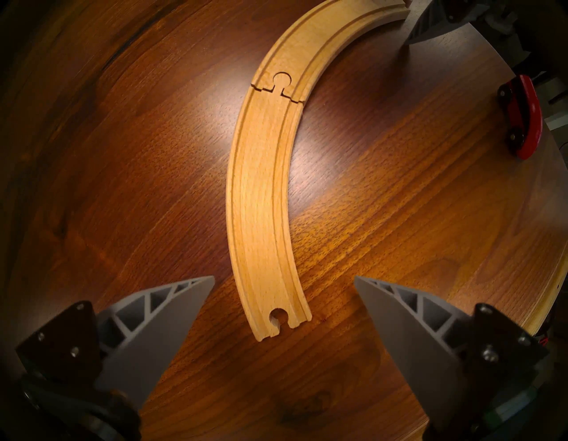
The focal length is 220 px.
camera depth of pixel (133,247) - 14.8 centimeters
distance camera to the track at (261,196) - 13.7 centimeters
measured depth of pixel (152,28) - 15.1 centimeters
